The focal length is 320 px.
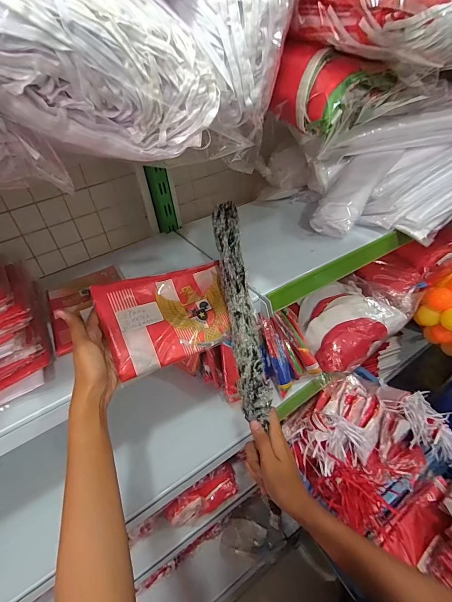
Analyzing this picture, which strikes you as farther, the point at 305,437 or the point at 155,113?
the point at 305,437

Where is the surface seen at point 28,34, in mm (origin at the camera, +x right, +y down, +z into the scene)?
(-92, -125, 150)

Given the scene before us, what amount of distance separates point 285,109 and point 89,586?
18.89 inches

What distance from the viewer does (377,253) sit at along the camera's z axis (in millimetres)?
671

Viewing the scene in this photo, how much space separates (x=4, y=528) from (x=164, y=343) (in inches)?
27.20

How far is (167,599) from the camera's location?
1.015m

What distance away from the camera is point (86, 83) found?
0.577 feet

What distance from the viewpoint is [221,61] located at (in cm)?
22.6

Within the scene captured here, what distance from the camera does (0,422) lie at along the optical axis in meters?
0.403

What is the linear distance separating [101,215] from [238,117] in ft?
1.686

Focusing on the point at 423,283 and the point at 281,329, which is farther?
the point at 423,283

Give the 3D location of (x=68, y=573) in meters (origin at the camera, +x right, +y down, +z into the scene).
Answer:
(-0.148, 0.256, 0.302)

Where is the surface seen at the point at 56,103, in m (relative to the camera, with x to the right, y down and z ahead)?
(-0.095, -0.111, 0.180)

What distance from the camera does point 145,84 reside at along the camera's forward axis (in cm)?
19.1

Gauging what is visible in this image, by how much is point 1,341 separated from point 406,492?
0.913 metres

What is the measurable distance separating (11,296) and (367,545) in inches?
20.99

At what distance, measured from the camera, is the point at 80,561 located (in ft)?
1.014

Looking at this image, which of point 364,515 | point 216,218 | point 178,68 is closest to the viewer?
point 178,68

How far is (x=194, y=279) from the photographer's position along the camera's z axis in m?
0.526

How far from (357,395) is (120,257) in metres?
0.703

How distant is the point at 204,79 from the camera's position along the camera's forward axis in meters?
0.211

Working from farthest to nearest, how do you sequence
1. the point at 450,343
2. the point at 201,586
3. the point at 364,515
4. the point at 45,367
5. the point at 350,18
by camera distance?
the point at 201,586
the point at 450,343
the point at 364,515
the point at 45,367
the point at 350,18
